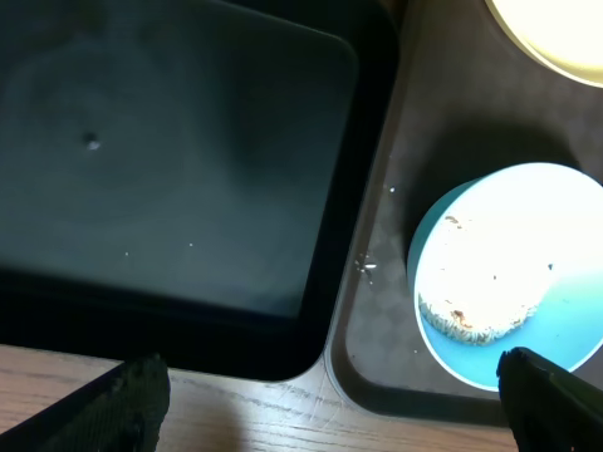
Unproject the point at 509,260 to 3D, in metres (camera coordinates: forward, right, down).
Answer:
(0.235, 0.124, 0.021)

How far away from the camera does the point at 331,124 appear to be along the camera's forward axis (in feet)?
0.72

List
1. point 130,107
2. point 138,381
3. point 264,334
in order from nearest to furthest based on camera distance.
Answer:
point 138,381 → point 130,107 → point 264,334

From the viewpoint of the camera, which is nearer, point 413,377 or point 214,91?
point 214,91

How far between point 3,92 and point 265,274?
15.7 cm

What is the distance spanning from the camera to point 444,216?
20.6 centimetres

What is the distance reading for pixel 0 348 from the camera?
0.23 metres

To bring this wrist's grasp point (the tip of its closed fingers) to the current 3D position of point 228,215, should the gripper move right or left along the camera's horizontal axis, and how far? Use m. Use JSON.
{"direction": "left", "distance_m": 0.046}

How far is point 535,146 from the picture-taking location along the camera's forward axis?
23.2 cm

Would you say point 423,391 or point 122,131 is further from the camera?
point 423,391

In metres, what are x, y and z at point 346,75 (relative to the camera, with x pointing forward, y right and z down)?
(0.217, 0.024, -0.080)

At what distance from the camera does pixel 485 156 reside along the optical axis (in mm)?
231

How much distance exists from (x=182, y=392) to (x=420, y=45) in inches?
9.45

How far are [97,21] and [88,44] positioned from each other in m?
0.01

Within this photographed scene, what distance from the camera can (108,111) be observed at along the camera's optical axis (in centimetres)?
21.1

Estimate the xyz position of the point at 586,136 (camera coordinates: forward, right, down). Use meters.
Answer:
(0.233, 0.172, -0.054)

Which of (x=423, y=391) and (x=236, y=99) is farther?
(x=423, y=391)

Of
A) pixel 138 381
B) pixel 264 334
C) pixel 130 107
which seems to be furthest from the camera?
pixel 264 334

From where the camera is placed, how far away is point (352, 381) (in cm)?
24.8

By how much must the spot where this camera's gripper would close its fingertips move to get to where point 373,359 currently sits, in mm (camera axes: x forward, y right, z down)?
(155, 39, 49)

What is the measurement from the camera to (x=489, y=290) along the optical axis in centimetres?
23.5

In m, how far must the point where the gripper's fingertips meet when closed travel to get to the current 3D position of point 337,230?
0.13

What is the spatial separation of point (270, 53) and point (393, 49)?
0.210 ft

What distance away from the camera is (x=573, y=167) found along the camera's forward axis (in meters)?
0.24

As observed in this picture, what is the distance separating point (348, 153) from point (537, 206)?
0.11m

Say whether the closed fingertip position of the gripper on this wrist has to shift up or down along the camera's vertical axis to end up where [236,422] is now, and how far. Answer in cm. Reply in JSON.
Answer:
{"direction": "down", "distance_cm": 8.7}

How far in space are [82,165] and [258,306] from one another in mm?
118
